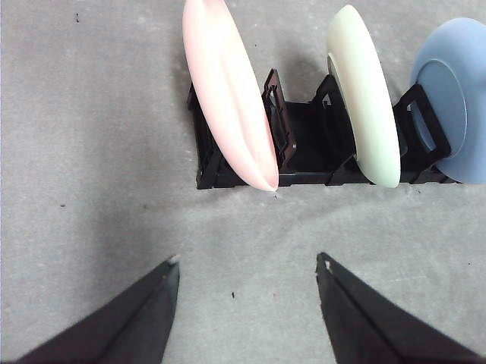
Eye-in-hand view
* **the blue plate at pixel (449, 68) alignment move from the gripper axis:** 22.1 centimetres to the right; 5.5 centimetres up
